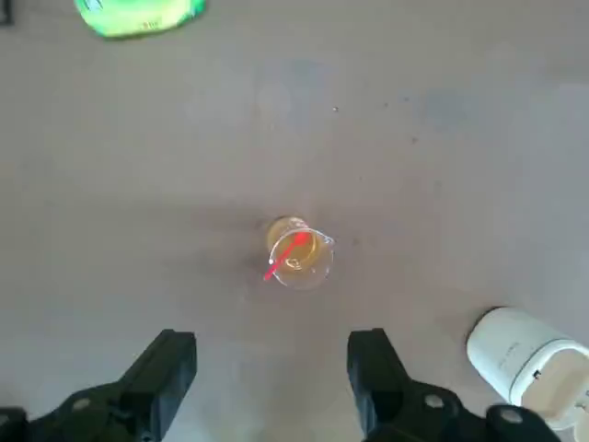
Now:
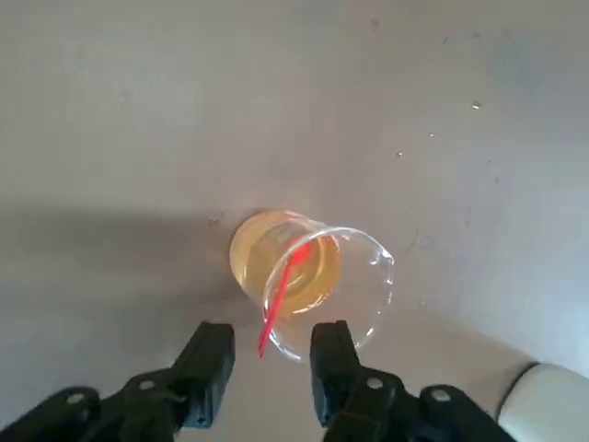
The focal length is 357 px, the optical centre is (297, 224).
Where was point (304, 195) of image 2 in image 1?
[304, 208]
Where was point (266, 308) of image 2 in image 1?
[270, 263]
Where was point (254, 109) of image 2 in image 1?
[272, 168]
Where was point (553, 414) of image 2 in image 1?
[495, 338]
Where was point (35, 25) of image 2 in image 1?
[177, 151]
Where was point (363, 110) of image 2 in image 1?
[333, 158]
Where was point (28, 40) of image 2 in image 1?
[175, 158]
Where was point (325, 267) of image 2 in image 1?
[315, 245]
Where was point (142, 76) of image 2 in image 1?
[219, 163]
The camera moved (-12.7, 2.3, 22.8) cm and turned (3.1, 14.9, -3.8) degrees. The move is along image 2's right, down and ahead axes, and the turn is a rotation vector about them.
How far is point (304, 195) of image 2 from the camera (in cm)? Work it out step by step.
Match in image 1: (304, 208)
Lens distortion: small
Without the rotation = (304, 208) rotated by (-3.1, -14.9, 3.8) degrees = (210, 225)
Shift in x = 210 - 304 = -94 px
Pixels from centre = 210 - 297 = -87 px
Depth = (focal length × move right - pixels from centre × move ahead) / shift = (357 × (-12.7) - (-87) × 22.8) / (-94) = (-4533.9 - (-1983.6)) / (-94) = -2550.3 / (-94) = 27.1 cm
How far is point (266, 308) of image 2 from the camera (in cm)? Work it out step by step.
Match in image 1: (270, 263)
Lens distortion: small
Without the rotation = (270, 263) rotated by (-3.1, -14.9, 3.8) degrees = (169, 280)
Shift in x = 169 - 266 = -97 px
Pixels from centre = 169 - 297 = -128 px
Depth = (focal length × move right - pixels from centre × move ahead) / shift = (357 × (-12.7) - (-128) × 22.8) / (-97) = (-4533.9 - (-2918.4)) / (-97) = -1615.5 / (-97) = 16.7 cm
